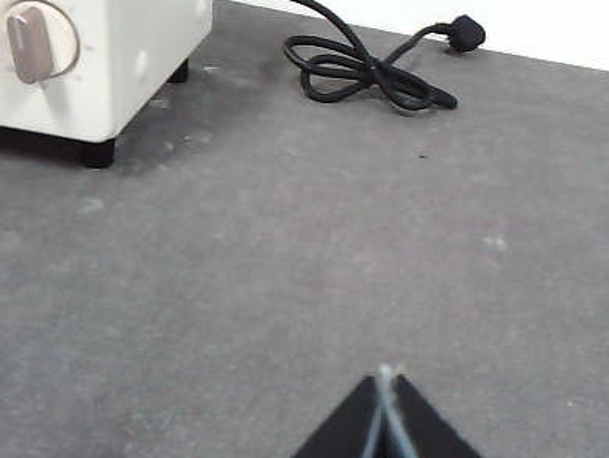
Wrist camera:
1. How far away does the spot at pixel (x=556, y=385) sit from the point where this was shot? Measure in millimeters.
308 mm.
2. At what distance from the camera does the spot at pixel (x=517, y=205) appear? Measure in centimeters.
45.1 cm.
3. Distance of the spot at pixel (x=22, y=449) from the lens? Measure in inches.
10.0 in.
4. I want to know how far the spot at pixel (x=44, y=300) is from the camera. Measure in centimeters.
32.1 cm.
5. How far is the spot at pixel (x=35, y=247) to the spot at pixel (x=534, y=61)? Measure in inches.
21.8 in.
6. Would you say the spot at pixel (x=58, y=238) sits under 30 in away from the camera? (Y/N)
Y.
